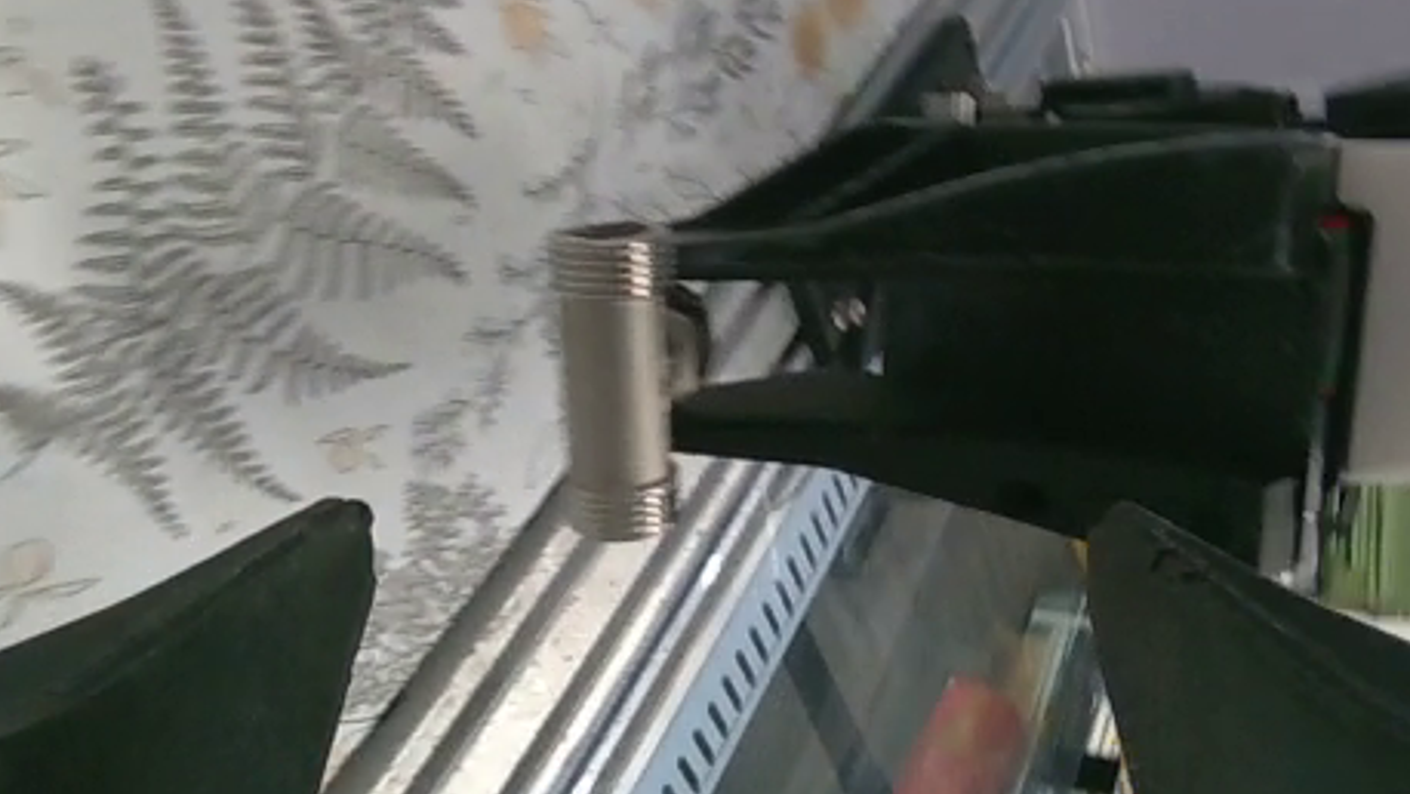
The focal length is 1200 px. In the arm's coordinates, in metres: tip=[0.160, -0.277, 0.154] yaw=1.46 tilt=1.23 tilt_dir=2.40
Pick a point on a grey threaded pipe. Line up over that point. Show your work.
Grey threaded pipe: at (611, 272)
Spot straight below the gripper: (76, 460)
Error right in the picture ~ 0.025 m
Error up in the picture ~ 0.033 m
Picture right, in the arm's axes = (cos(yaw), sin(yaw)) = (cos(1.46), sin(1.46)) = (0.111, 0.994)
Picture up, in the arm's axes = (-sin(yaw), cos(yaw)) = (-0.994, 0.111)
Move = error right * picture right + error up * picture up = 0.025 * (0.111, 0.994) + 0.033 * (-0.994, 0.111) = (-0.030, 0.029) m
Target = tip + move = (0.160, -0.277) + (-0.030, 0.029) = (0.130, -0.248) m
Length of the move = sqrt((-0.030)**2 + 0.029**2) = 0.042 m
Lined up before moving (within 0.02 m)? 0.042 >= 0.02, so no
